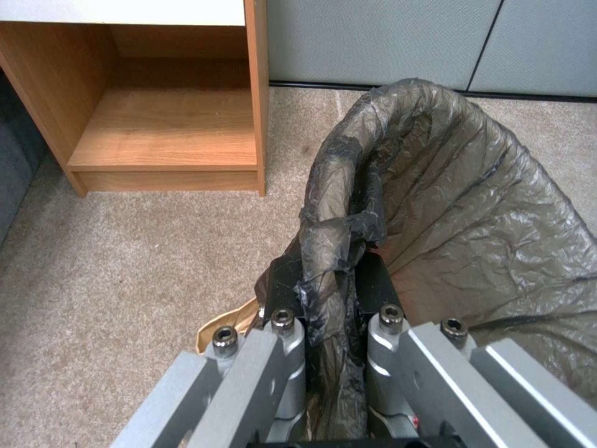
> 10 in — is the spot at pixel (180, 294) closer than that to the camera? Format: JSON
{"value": false}
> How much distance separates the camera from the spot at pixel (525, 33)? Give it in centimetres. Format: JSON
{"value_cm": 75.5}
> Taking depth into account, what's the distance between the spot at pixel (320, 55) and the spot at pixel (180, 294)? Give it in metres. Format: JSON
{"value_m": 0.570}
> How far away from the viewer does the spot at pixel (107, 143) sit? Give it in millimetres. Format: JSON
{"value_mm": 620}
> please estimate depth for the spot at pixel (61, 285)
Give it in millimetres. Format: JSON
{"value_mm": 540}
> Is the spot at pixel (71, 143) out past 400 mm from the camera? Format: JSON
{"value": true}
